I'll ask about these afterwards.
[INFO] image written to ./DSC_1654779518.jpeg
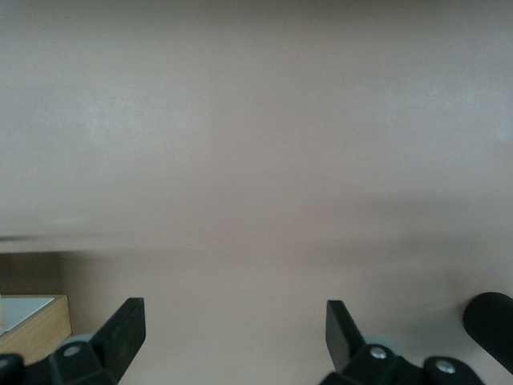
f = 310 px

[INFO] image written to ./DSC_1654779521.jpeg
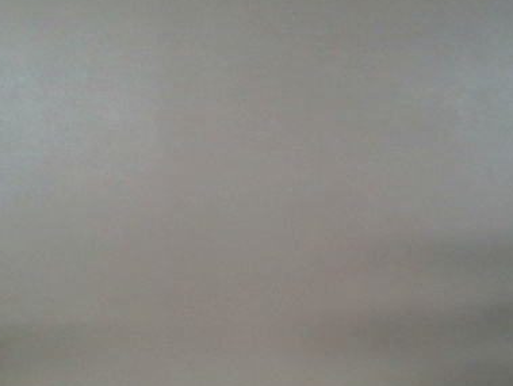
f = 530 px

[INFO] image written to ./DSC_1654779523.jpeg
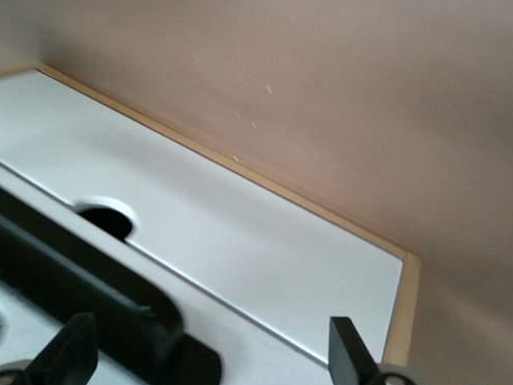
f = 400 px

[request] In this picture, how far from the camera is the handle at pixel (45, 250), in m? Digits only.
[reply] 0.164
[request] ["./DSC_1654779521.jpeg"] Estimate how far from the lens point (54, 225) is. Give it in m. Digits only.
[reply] 0.515
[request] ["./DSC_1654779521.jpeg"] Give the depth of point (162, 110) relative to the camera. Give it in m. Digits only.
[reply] 0.507
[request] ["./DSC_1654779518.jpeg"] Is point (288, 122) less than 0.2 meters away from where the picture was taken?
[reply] no
